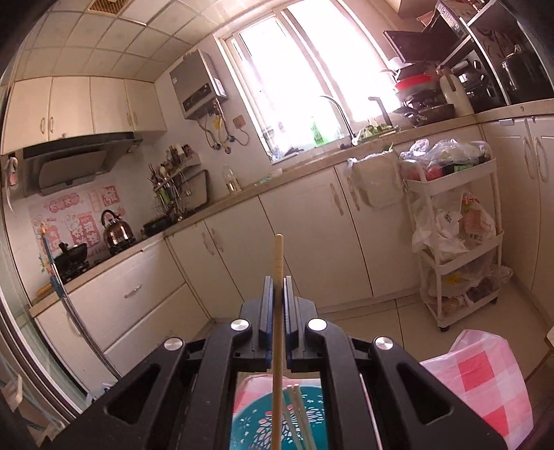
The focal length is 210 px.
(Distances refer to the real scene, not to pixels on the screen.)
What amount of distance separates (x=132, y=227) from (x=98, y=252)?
398 mm

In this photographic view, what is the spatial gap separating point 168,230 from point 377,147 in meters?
1.223

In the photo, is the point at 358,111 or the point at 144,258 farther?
the point at 358,111

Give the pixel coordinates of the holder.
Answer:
(249,426)

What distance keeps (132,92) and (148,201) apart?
3.448ft

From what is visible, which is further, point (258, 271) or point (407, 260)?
point (258, 271)

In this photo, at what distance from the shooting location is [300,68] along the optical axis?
1.197m

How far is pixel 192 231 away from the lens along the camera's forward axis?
3.772ft

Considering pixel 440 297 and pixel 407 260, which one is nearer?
pixel 440 297

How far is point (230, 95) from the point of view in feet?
4.387

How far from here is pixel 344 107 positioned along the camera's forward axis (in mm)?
1196

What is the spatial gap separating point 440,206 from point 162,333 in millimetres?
1447

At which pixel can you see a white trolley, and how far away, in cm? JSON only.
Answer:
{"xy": [457, 242], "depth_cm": 52.6}

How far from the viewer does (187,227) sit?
115.3 centimetres

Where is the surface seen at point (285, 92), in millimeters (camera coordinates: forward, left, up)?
(1291, -50, 996)

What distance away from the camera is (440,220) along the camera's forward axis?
535 millimetres

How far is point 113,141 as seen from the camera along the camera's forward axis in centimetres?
100.8

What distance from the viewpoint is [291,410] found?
0.158 metres

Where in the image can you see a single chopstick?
(278, 260)

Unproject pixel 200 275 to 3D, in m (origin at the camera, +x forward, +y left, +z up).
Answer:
(1.259, 0.491, -0.276)
